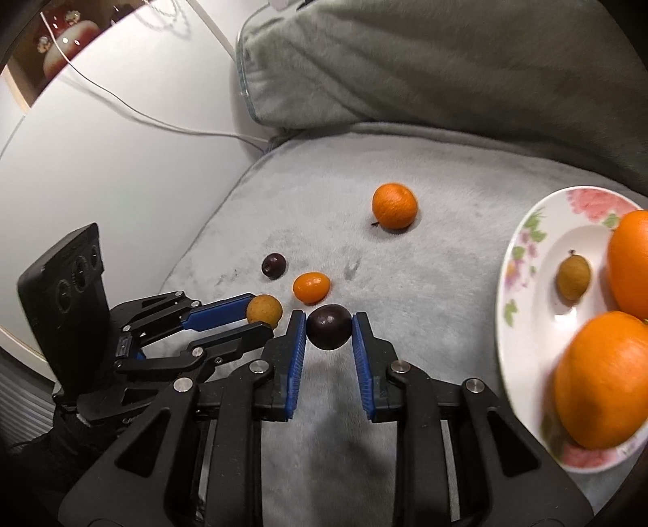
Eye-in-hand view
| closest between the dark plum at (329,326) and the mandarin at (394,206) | the dark plum |
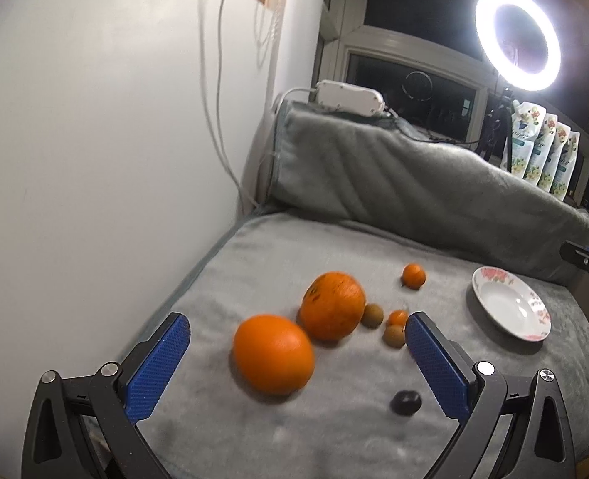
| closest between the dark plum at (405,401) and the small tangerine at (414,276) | the dark plum |
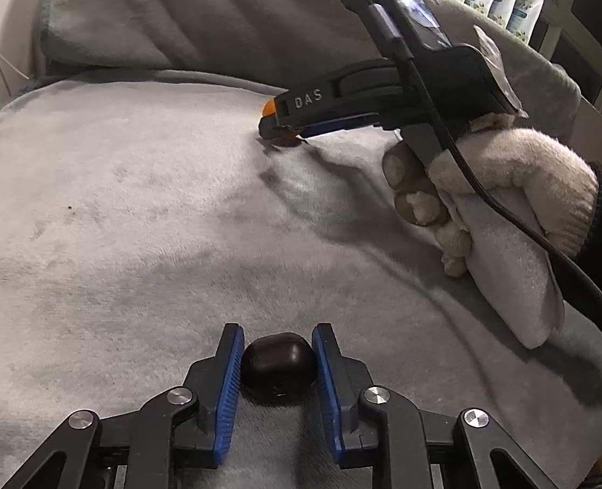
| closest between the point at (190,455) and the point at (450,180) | the point at (190,455) |
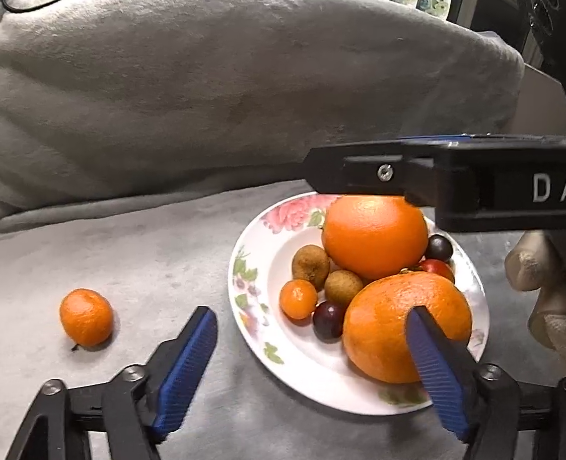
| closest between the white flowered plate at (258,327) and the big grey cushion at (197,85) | the white flowered plate |
